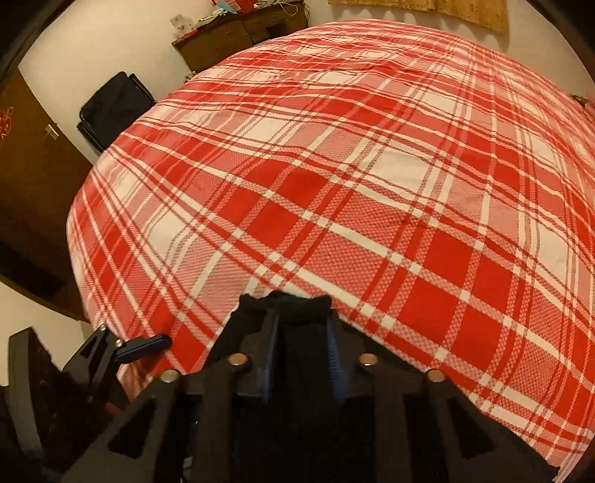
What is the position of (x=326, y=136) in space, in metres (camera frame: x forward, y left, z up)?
(0.207, -0.027, 0.121)

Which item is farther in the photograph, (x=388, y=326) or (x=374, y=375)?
(x=388, y=326)

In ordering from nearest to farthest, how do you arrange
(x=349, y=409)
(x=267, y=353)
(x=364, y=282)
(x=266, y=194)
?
(x=349, y=409) → (x=267, y=353) → (x=364, y=282) → (x=266, y=194)

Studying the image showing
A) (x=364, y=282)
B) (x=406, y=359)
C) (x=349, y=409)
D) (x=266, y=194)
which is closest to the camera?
(x=349, y=409)

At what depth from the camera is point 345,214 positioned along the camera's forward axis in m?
0.166

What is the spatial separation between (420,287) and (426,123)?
0.623 ft

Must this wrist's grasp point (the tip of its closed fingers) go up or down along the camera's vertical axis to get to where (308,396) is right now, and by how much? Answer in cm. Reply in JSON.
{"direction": "down", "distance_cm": 3.6}

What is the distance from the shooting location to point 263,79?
1.091 ft

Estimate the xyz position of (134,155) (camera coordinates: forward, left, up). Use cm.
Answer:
(29.7, 29.2, 17.7)

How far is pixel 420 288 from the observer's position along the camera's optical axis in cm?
12.9

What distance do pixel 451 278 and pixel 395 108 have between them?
0.209m

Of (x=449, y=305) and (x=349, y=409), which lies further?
(x=449, y=305)

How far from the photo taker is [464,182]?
0.153m

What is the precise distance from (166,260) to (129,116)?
1.942m

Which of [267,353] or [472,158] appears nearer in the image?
[267,353]

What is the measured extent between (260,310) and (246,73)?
49.4 centimetres

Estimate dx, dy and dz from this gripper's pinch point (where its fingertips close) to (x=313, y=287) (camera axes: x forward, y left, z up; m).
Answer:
(0.017, -0.008, 0.016)

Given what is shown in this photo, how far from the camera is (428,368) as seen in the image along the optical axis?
4.16 inches

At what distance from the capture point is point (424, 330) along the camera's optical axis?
0.117 metres

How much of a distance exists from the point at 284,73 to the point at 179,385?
468 millimetres

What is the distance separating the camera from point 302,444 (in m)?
0.090

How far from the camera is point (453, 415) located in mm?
48

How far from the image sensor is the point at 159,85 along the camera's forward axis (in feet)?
4.391

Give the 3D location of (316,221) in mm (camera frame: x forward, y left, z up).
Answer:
(169, -12, 26)

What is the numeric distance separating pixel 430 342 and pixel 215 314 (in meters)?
0.147

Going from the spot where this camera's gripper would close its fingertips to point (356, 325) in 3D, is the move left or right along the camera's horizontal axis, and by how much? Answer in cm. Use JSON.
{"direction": "right", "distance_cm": 3.3}

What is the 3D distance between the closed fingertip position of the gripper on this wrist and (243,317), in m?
0.037
